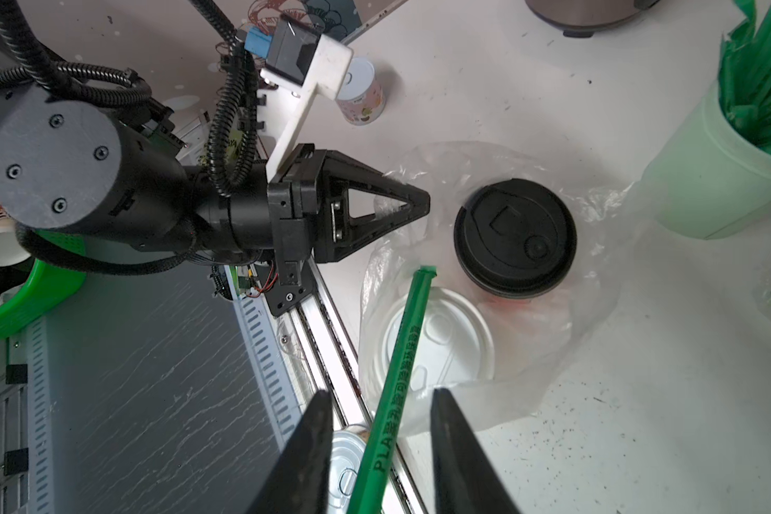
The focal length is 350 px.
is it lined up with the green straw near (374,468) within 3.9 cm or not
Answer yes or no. no
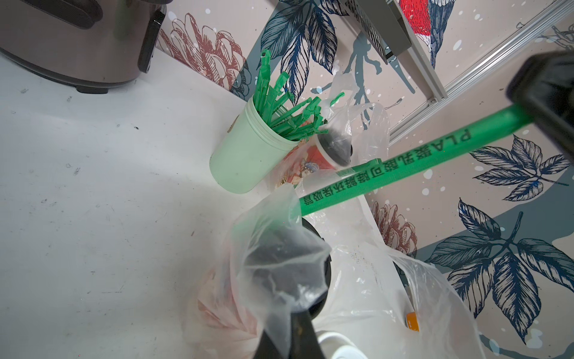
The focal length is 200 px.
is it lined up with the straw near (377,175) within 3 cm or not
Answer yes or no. no
